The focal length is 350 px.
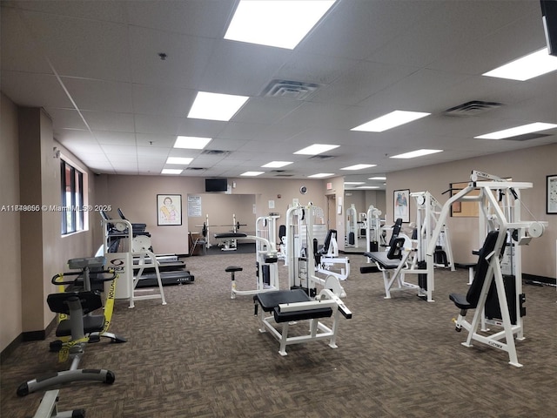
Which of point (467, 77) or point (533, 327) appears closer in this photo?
point (467, 77)

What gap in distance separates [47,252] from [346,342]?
11.0 feet

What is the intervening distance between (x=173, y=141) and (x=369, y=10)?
4.10 m

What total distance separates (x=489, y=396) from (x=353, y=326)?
166 cm

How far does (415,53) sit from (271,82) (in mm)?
1175

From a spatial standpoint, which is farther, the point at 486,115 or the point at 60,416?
the point at 486,115

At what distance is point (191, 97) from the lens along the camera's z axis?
11.2 feet

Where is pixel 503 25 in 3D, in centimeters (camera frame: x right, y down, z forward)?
(139, -114, 215)

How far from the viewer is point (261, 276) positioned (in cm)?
543

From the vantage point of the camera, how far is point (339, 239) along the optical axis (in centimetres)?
1128

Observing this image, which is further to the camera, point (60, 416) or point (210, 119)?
point (210, 119)

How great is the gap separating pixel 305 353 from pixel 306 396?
773 mm

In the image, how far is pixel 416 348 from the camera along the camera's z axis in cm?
332

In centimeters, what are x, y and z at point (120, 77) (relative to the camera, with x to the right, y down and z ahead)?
(-131, -109, 287)

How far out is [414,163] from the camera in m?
8.12

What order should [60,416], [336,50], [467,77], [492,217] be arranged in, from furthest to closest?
[492,217] > [467,77] > [336,50] > [60,416]

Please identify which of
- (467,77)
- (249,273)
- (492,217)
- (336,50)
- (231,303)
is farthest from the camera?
(249,273)

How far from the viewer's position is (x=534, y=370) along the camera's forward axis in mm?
2838

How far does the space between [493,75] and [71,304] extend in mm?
3937

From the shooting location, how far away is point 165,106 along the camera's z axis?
3.68 m

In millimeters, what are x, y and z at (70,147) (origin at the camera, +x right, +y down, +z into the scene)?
(-3556, -1047, 5906)

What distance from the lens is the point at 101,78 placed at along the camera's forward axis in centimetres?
291

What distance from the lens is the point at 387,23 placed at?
2.10 metres
